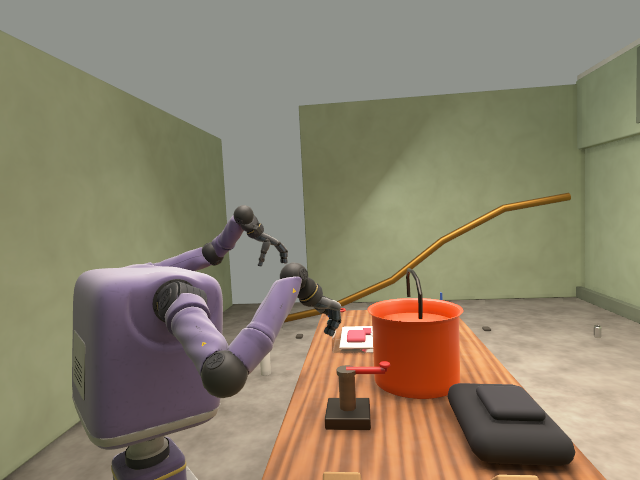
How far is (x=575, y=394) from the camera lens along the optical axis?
291.5 centimetres

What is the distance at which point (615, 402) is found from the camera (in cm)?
277.5

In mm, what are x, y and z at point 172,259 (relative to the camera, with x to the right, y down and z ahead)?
(-560, 74, 1513)

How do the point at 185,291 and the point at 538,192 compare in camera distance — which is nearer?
the point at 185,291

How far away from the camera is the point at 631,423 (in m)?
2.511

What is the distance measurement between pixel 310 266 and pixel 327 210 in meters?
0.892

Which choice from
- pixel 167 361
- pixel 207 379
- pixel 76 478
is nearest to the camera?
pixel 207 379

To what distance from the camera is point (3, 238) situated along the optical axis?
7.604 feet

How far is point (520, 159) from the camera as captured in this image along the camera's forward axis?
5.657 metres

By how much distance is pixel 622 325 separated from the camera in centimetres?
440.1

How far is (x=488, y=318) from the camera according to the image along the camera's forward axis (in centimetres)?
491.7

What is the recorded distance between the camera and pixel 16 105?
2445mm

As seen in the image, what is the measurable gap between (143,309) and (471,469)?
97.7 centimetres

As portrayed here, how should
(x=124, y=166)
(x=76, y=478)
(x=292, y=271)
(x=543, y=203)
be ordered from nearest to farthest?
(x=292, y=271)
(x=76, y=478)
(x=124, y=166)
(x=543, y=203)

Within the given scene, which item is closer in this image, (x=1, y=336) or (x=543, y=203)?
(x=1, y=336)

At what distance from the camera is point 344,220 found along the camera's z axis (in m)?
5.977

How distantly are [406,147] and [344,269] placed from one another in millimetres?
2016

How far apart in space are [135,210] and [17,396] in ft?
5.874

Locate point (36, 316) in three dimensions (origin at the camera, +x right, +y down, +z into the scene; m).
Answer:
(-1.799, 0.485, 2.527)

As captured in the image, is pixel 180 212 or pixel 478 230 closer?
pixel 180 212

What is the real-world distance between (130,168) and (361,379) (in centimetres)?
300.2

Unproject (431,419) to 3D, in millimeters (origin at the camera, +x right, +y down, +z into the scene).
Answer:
(374, 602, 1336)

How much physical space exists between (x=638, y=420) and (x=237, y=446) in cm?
254.8
